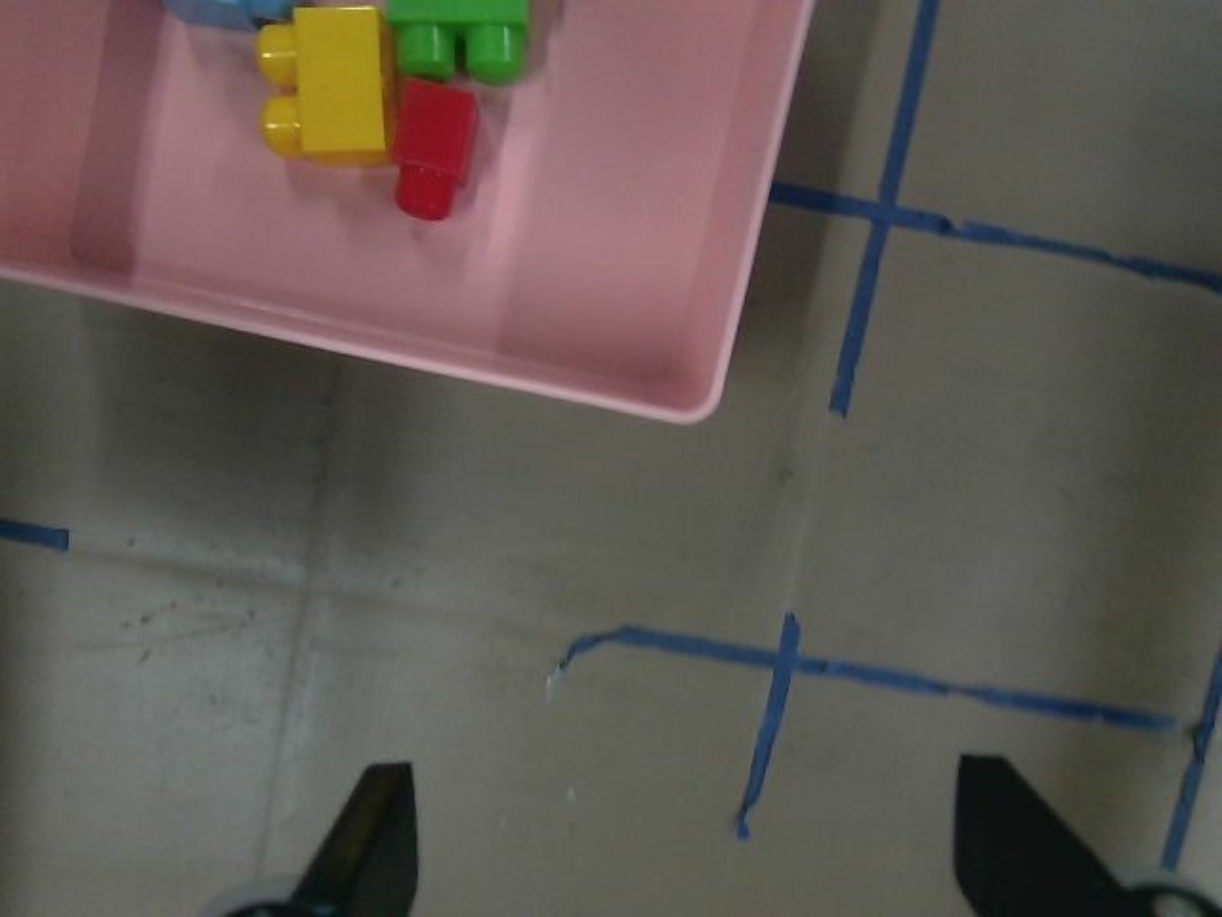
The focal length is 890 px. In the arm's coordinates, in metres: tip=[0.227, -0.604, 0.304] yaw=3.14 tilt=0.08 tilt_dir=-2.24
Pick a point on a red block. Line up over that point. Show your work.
Red block: at (440, 115)
Going straight down, the gripper lands at: (613, 541)
Error right in the picture ≈ -0.075 m
Error up in the picture ≈ 0.202 m
Picture right, in the arm's axes = (cos(yaw), sin(yaw)) = (cos(3.14), sin(3.14)) = (-1.000, 0.002)
Picture up, in the arm's axes = (-sin(yaw), cos(yaw)) = (-0.002, -1.000)
Move = error right * picture right + error up * picture up = -0.075 * (-1.000, 0.002) + 0.202 * (-0.002, -1.000) = (0.075, -0.202) m
New position = tip + move = (0.227, -0.604) + (0.075, -0.202) = (0.302, -0.806) m
Distance to move = sqrt(0.075^2 + (-0.202)^2) = 0.215 m
Already lined up (within 0.02 m)? 0.215 >= 0.02, so no
